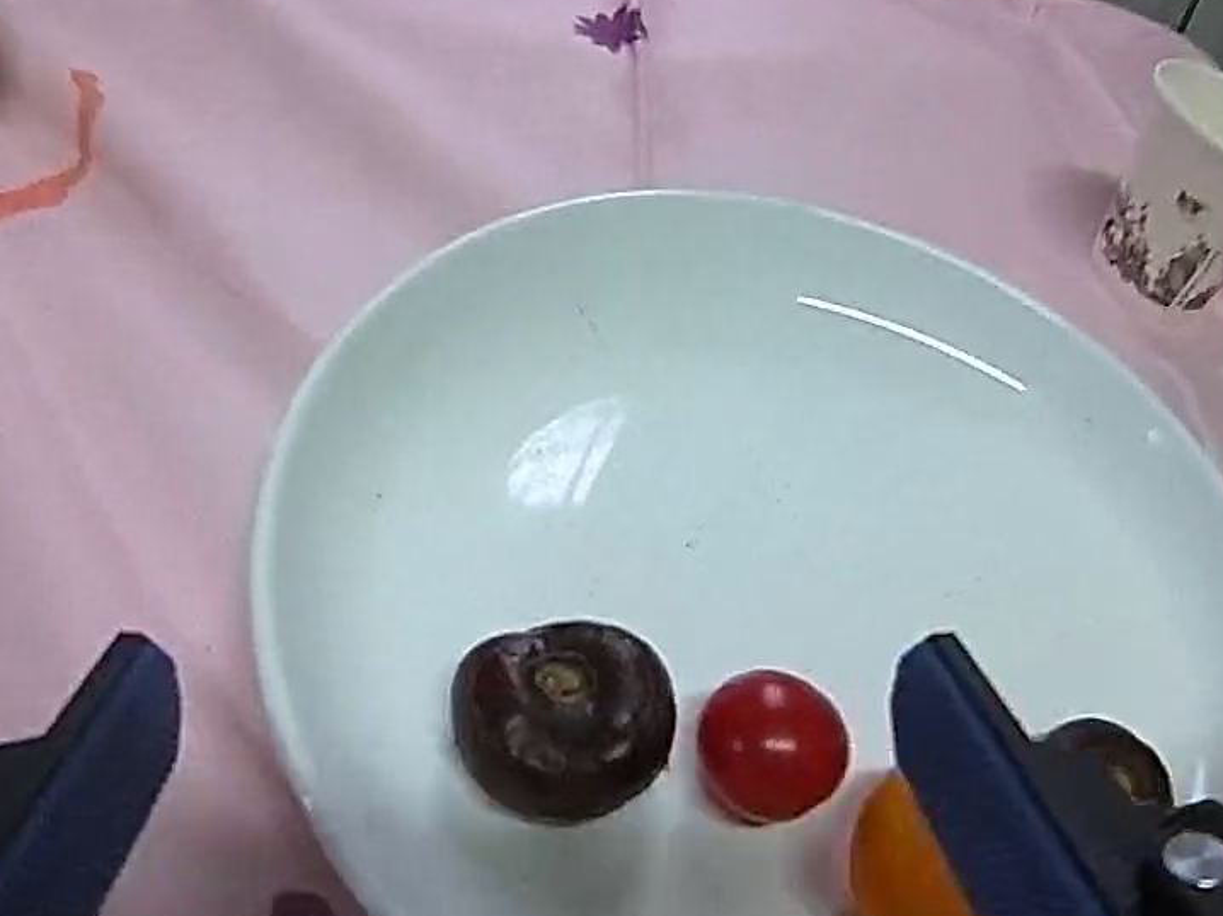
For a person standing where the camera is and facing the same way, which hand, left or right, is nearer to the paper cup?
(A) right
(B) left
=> (A)
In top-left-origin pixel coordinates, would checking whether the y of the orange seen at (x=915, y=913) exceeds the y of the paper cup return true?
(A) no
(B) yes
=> (B)
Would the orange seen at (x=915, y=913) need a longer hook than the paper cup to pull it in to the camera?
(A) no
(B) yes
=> (A)
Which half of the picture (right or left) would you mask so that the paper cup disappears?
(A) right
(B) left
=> (A)
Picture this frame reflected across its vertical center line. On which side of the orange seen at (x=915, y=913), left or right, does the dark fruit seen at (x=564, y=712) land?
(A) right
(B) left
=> (A)
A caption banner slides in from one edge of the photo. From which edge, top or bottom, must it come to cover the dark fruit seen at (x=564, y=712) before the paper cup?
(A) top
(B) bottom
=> (B)
